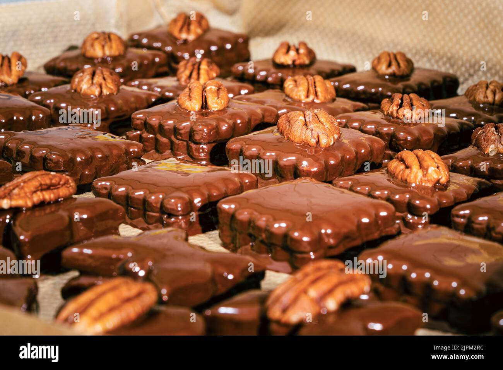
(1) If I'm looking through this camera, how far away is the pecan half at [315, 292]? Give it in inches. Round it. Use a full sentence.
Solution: The image puts the pecan half at [315, 292] at a depth of 9 inches.
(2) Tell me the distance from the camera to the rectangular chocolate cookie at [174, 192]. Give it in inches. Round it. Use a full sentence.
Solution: The depth of the rectangular chocolate cookie at [174, 192] is 12 inches.
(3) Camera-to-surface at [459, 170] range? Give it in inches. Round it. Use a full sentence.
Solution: From the lens, the surface at [459, 170] is about 13 inches away.
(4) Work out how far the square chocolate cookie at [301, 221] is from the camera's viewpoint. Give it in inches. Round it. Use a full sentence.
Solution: The square chocolate cookie at [301, 221] lies at roughly 11 inches from the camera.
